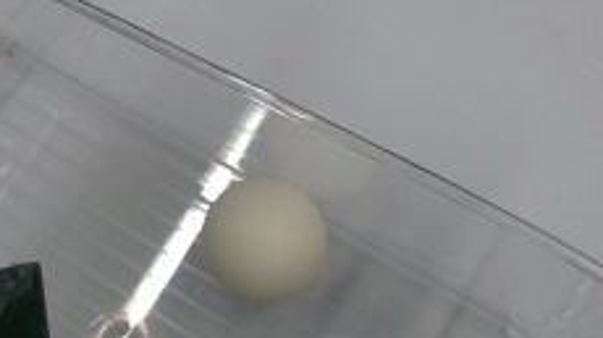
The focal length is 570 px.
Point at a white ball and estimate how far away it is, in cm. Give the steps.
Position in the image: (263, 237)
Edges: (264, 179), (264, 300)
Apparent size = 300 - 179 = 121 px
Actual size ≈ 4.2 cm
Depth = focal length * actual size / apparent size = 570 * 4.2 / 121 = 19.8 cm
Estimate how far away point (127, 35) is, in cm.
24.1
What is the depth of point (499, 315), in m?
0.20
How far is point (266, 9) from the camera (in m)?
0.23
